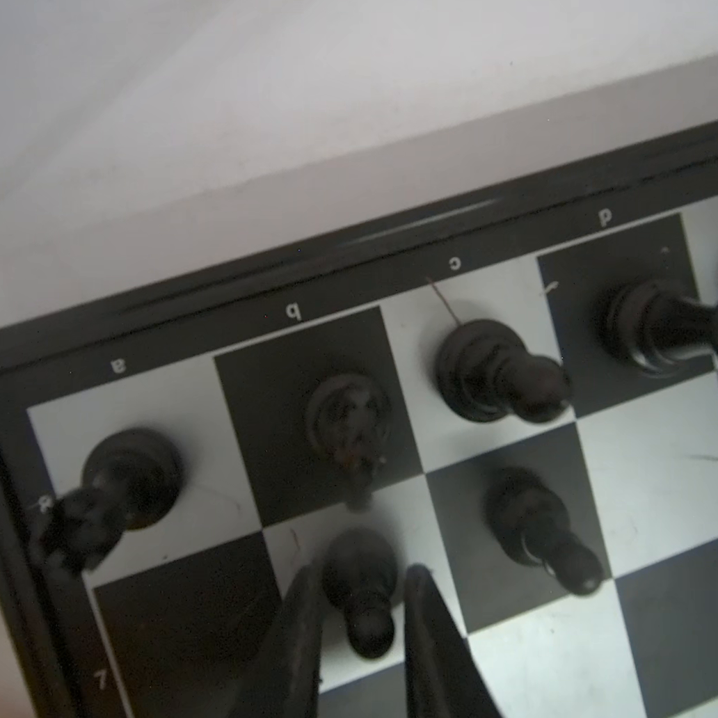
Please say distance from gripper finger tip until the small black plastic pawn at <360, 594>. 1.0 centimeters.
